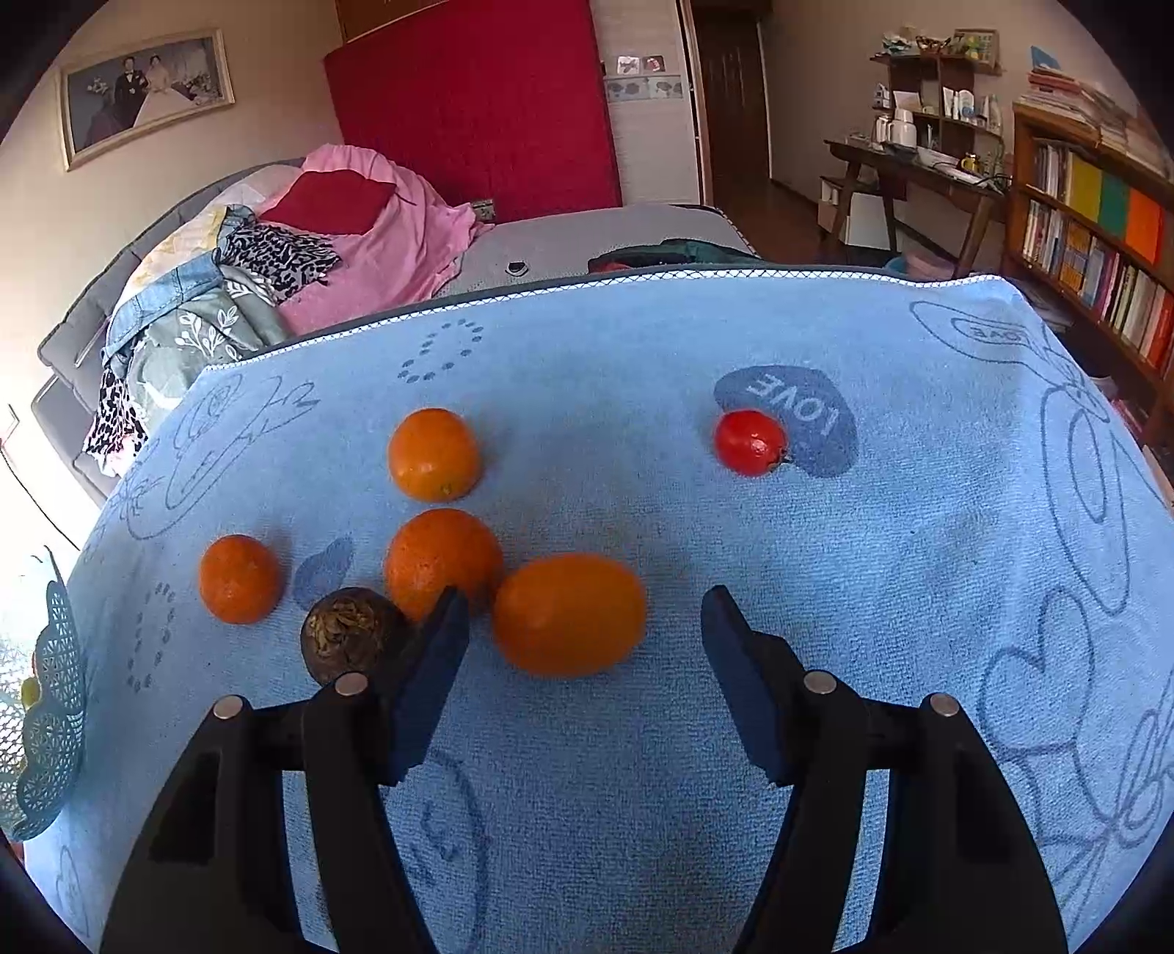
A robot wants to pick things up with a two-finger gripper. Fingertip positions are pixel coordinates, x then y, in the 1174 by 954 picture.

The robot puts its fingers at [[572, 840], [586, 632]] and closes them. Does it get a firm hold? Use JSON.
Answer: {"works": false, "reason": "finger_hits_object"}

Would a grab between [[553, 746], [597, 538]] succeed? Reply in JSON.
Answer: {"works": true}

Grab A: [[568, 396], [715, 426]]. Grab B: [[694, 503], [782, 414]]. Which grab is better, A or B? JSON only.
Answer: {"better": "B", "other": "misses"}

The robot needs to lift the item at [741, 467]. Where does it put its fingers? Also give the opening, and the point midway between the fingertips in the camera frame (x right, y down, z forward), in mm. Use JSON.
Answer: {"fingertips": [[679, 436], [820, 480]], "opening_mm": 59, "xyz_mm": [63, -9, 165]}

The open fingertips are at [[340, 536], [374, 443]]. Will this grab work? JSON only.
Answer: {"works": false, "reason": "misses"}

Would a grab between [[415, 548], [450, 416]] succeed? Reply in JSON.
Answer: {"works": true}

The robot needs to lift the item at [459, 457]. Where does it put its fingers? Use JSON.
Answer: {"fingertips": [[379, 506], [502, 443]]}

